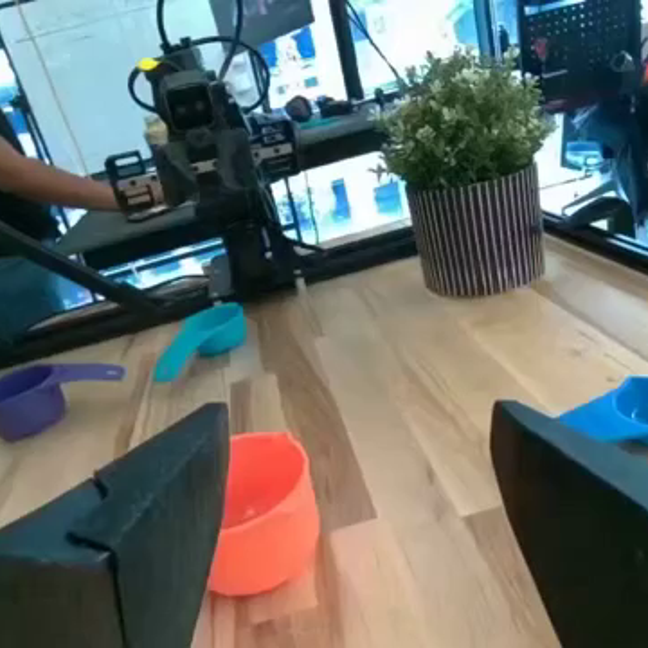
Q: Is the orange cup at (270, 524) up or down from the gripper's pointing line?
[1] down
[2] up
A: [1] down
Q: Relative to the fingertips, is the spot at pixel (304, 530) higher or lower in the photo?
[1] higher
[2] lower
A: [2] lower
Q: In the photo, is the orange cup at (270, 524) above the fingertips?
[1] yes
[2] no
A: [2] no
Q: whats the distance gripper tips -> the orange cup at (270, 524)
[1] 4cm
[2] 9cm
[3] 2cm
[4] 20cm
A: [4] 20cm
